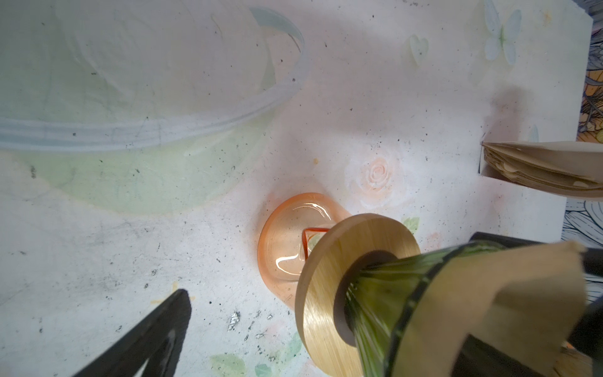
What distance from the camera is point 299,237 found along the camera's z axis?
223 millimetres

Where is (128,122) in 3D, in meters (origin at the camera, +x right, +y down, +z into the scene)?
(-0.127, -0.042, 0.163)

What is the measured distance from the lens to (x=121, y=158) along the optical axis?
6.41 inches

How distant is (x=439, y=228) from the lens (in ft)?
1.04

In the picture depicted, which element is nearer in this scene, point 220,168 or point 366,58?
point 220,168

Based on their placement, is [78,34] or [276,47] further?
[276,47]

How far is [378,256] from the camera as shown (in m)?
0.14

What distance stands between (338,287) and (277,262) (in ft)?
0.33

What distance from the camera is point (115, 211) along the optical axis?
0.16 m

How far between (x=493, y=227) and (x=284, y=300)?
15.48 inches

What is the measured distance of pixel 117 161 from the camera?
16.2 cm

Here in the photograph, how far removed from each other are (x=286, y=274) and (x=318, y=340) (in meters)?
0.10

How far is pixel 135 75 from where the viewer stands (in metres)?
0.16

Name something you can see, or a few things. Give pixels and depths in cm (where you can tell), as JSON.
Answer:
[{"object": "green dripper", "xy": [375, 294]}, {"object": "orange carafe", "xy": [283, 248], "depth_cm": 21.5}]

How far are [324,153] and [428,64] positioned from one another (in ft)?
0.62

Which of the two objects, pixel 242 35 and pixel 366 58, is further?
pixel 366 58

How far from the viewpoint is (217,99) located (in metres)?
0.18

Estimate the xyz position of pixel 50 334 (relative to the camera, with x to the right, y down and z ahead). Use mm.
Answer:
(-179, 106, 156)
